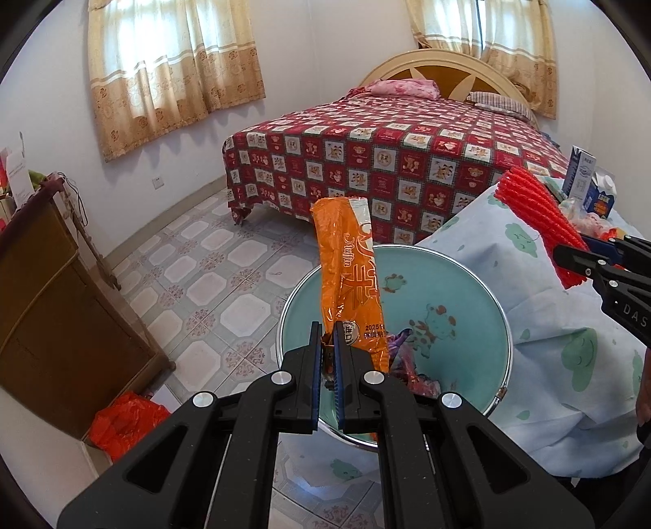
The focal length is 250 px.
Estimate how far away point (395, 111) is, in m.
1.102
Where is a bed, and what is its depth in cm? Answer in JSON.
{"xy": [387, 154], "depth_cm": 73.1}
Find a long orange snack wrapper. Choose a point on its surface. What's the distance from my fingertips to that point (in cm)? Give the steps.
Where the fingertips would meet: at (325, 333), depth ~ 13.1 cm
Long orange snack wrapper: at (350, 276), depth ~ 14.2 cm
Ahead = object depth - fingertip depth = 14.2 - 13.1 = 1.1 cm
Right of the fingertips ~ 1.4 cm
Down from the fingertips ~ -3.0 cm
Distance = sqrt(ahead**2 + right**2 + down**2) = sqrt(1.1**2 + 1.4**2 + (-3.0)**2) = 3.5 cm
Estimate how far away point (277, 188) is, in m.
1.141
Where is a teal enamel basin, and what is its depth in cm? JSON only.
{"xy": [460, 293], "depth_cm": 26.0}
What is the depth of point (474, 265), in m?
0.297
